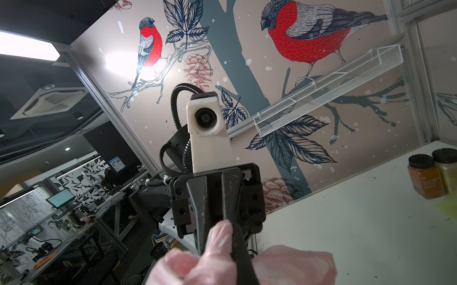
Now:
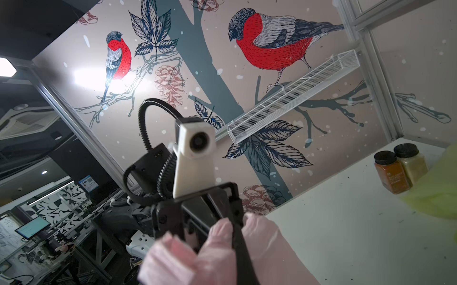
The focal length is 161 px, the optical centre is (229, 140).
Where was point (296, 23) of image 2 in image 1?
[334, 12]
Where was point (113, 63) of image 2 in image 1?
[144, 49]
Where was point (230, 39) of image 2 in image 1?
[262, 28]
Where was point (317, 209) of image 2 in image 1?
[339, 206]
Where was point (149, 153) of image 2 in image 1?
moved
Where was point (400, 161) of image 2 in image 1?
[438, 167]
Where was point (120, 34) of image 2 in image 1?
[152, 21]
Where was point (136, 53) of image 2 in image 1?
[167, 41]
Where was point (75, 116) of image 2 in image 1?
[108, 100]
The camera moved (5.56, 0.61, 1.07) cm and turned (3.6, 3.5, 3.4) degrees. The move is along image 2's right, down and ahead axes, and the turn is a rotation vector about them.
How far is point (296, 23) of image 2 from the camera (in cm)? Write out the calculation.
In image 1: (334, 12)
Lens distortion: small, but non-square pixels can throw off triangulation
Depth ≈ 56.0 cm
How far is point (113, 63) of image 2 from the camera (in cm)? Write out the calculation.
In image 1: (144, 49)
Lens distortion: small, but non-square pixels can throw off triangulation
Depth ≈ 58.9 cm
